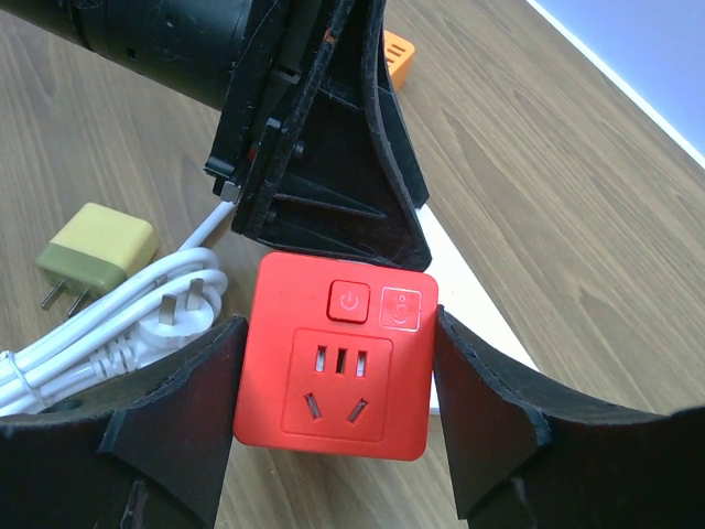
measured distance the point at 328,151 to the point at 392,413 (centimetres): 9.2
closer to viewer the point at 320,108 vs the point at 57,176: point at 320,108
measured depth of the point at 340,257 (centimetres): 18.4
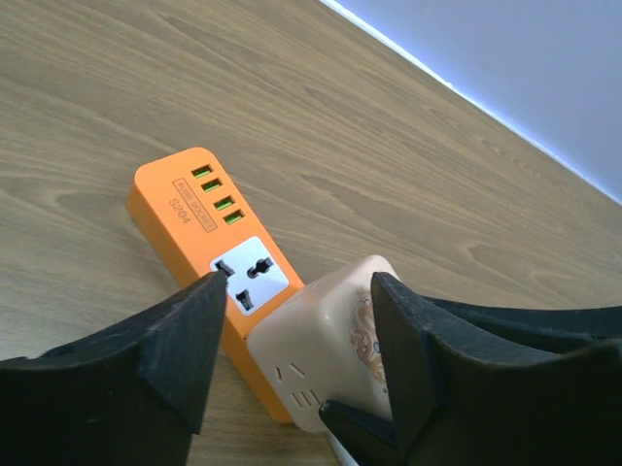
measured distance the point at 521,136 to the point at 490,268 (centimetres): 28.8
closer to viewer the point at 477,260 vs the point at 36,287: point at 36,287
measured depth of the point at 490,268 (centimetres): 37.8
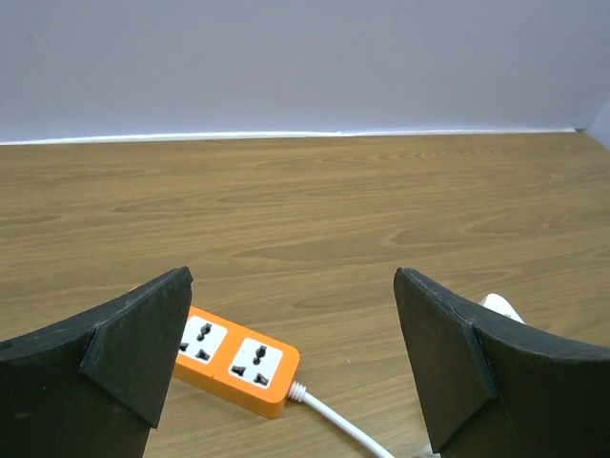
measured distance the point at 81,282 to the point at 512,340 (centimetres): 38.0
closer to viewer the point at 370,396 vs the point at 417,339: point at 417,339
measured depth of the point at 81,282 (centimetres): 35.4
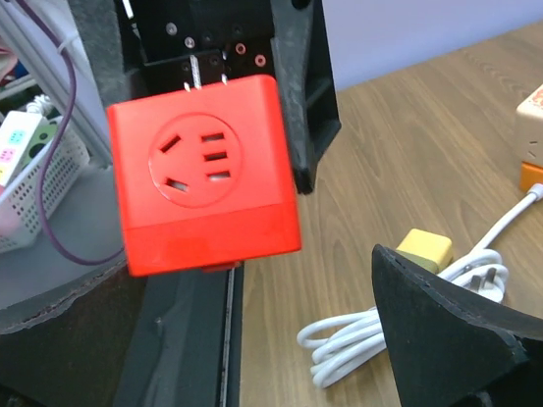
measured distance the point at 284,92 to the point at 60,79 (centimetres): 65.8
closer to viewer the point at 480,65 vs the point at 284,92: point at 284,92
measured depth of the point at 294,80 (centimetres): 15.3
